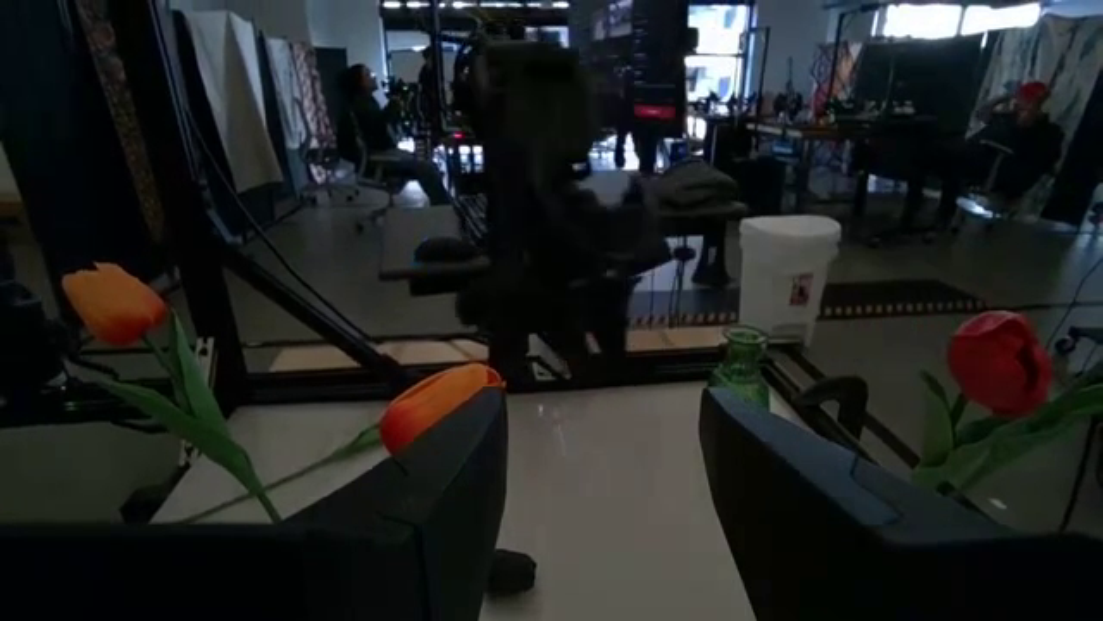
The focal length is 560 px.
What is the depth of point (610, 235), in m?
0.385
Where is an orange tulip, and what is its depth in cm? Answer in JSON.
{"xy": [121, 307], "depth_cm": 28.9}
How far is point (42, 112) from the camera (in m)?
2.684
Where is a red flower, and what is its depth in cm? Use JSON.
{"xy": [1002, 368], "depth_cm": 20.8}
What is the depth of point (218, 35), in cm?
363.8
